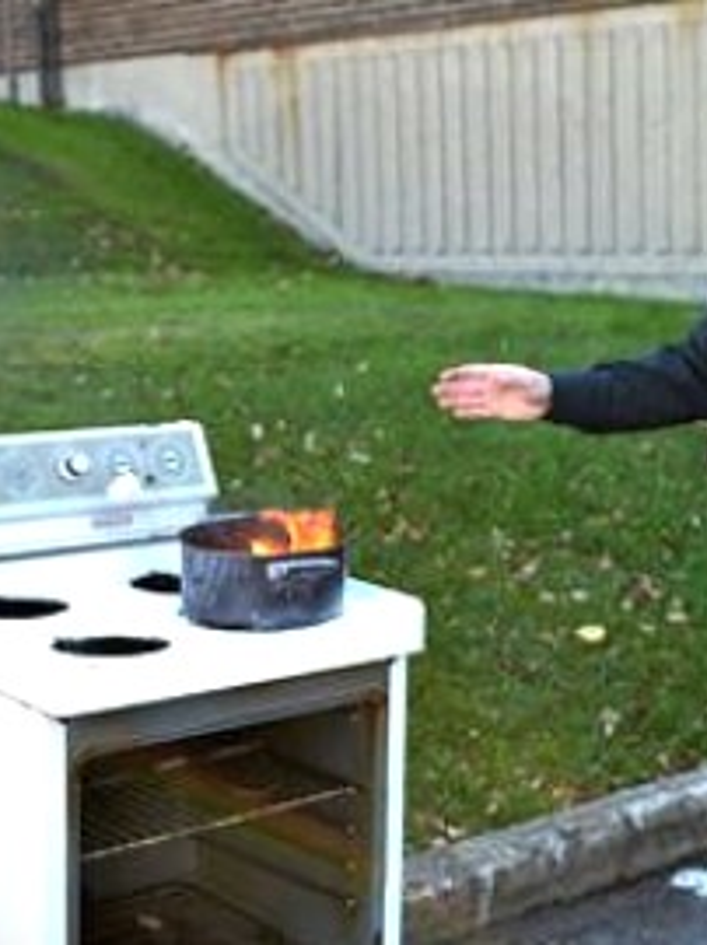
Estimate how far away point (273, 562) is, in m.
2.947
